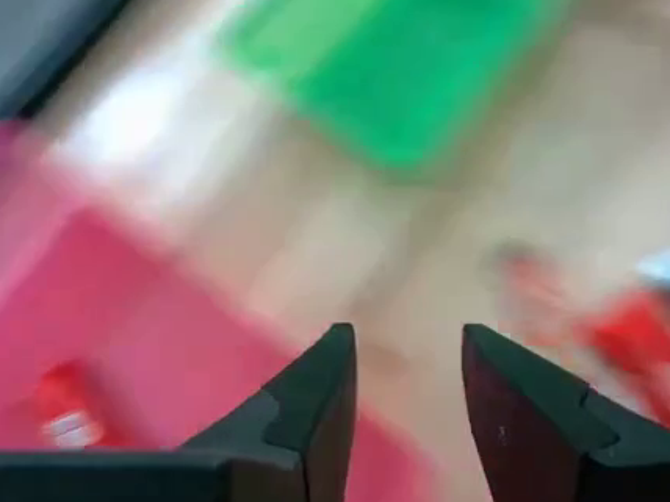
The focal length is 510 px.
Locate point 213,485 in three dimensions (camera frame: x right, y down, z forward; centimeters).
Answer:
(-0.8, 1.6, 3.5)

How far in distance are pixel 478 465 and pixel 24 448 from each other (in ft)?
0.73

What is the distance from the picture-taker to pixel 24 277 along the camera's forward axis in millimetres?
291

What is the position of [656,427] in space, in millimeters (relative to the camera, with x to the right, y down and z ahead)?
(40, 22, 61)

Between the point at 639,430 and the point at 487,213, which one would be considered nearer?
the point at 639,430

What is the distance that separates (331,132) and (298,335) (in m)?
0.11

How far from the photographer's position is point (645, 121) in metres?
0.24

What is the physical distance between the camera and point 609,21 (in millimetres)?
260

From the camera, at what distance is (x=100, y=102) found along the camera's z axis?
1.034 feet

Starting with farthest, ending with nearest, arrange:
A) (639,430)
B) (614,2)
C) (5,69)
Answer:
(5,69), (614,2), (639,430)

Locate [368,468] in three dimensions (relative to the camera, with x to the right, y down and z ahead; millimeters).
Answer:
(15, 97, 224)

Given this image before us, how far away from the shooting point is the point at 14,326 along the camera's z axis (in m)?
0.28

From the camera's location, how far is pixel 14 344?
280mm

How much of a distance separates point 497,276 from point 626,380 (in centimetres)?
7.0

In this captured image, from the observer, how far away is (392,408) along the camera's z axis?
22.9 cm

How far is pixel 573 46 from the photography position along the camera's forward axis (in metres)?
0.26

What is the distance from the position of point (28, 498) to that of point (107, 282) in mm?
262

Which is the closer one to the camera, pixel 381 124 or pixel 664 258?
pixel 664 258

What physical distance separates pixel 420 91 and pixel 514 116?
0.05 meters

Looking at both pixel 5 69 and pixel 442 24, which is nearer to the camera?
pixel 442 24

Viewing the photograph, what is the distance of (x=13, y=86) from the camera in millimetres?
312

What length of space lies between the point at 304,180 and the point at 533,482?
218 mm

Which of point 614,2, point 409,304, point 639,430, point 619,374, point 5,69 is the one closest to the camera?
point 639,430
